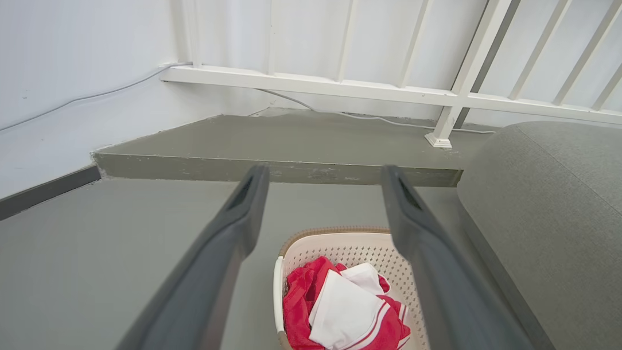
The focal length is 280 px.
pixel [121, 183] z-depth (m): 0.727
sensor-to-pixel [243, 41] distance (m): 0.851
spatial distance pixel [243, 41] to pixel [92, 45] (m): 0.411
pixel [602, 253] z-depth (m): 0.379
